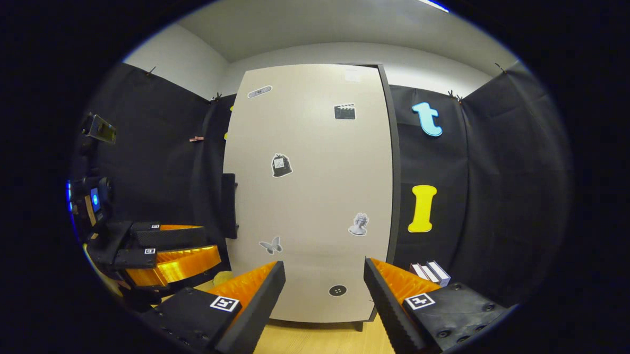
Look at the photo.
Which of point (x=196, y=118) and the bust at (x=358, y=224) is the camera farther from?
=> point (x=196, y=118)
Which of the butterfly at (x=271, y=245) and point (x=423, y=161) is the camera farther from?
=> point (x=423, y=161)
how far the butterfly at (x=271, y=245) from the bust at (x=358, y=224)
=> 19.8 centimetres
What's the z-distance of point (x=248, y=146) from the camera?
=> 37.0 centimetres
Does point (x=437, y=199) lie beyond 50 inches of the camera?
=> nope
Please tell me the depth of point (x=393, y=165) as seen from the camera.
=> 32.8 centimetres
